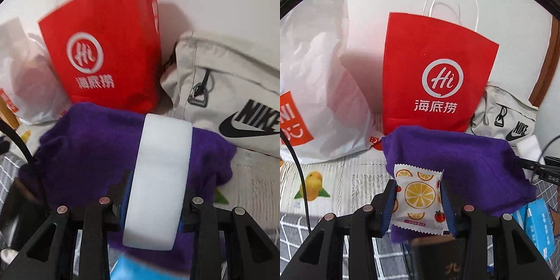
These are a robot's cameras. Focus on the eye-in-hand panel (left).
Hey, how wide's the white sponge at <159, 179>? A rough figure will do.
3cm
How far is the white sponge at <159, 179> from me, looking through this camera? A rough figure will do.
8cm
